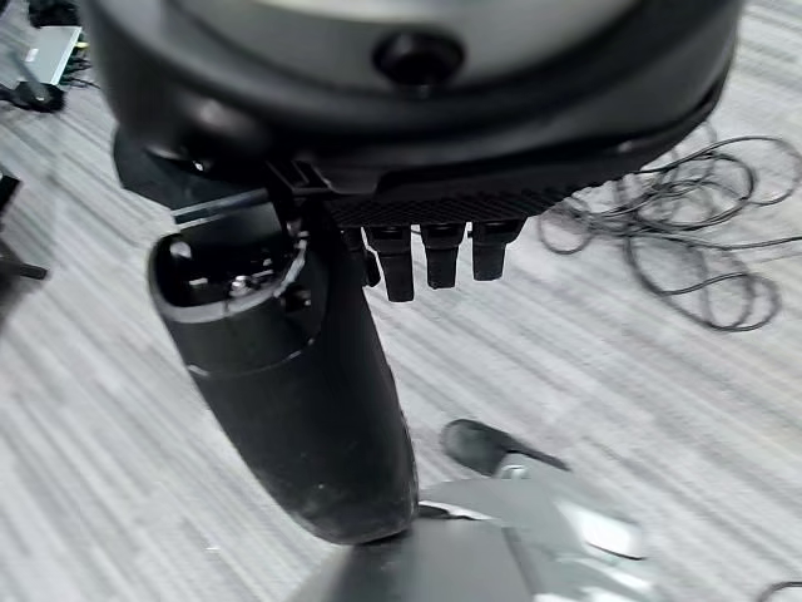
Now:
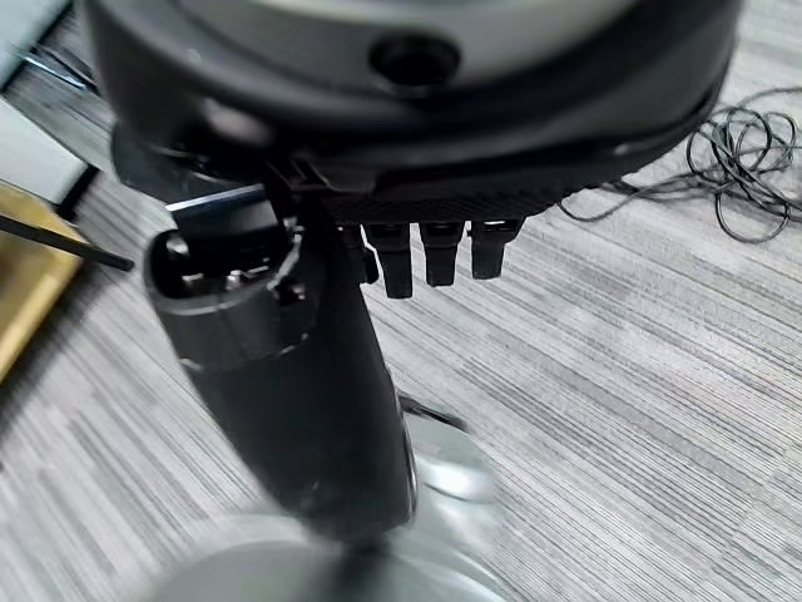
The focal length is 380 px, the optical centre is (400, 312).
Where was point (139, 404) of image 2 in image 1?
[51, 404]
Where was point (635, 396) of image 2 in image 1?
[454, 395]
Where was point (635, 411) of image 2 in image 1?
[452, 408]
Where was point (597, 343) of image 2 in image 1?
[428, 348]
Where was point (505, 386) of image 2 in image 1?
hidden
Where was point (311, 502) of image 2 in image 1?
on the gripper
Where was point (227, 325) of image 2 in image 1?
on the gripper
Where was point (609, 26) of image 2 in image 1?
on the gripper
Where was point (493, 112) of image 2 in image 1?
on the gripper
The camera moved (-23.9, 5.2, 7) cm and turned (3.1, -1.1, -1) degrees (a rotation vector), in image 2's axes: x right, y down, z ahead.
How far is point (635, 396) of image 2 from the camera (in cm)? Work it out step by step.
Same point in image 1: (454, 395)
Lens distortion: small
With the camera's turn undone = (454, 395) rotated by (-3.1, 1.1, 1) degrees = (461, 418)
Parallax in x = 461 − 635 = -174 px
Pixels from centre = 461 − 400 = 61 px
Depth = (focal length × move right − pixels from centre × move ahead) / parallax = (380 × (-23.9) − 61 × 7) / (-174) = (-9082 − 427) / (-174) = -9509 / (-174) = 54.6 cm
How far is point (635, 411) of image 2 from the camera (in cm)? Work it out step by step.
Same point in image 1: (452, 408)
Lens distortion: small
With the camera's turn undone = (452, 408) rotated by (-3.1, 1.1, 1) degrees = (458, 431)
Parallax in x = 458 − 635 = -177 px
Pixels from centre = 458 − 400 = 58 px
Depth = (focal length × move right − pixels from centre × move ahead) / parallax = (380 × (-23.9) − 58 × 7) / (-177) = (-9082 − 406) / (-177) = -9488 / (-177) = 53.6 cm
